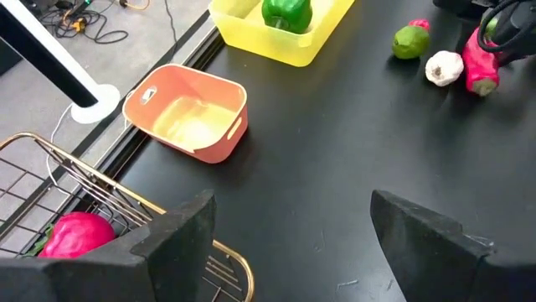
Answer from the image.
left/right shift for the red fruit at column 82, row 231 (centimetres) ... left: 20.3
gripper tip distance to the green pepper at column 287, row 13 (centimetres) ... 38.4
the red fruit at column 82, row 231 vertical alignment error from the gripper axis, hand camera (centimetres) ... down: 11.3
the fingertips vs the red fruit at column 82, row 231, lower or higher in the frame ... higher
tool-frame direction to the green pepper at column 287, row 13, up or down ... up
